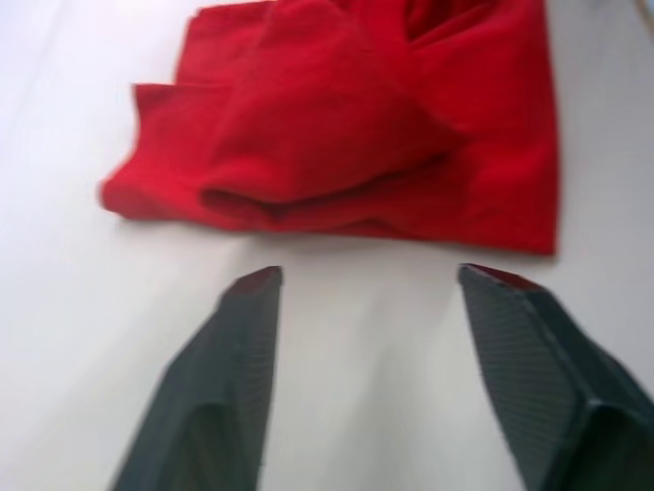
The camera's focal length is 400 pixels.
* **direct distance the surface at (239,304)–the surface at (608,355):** 0.060 m
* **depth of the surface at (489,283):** 0.083 m
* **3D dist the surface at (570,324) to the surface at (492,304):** 0.018 m
